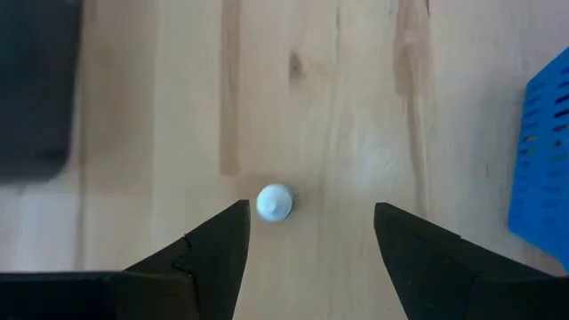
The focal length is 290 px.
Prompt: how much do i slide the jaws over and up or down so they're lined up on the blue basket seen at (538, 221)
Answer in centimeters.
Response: 10.7 cm right, 1.6 cm down.

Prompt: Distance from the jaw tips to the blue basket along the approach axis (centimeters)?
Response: 1.9 cm.

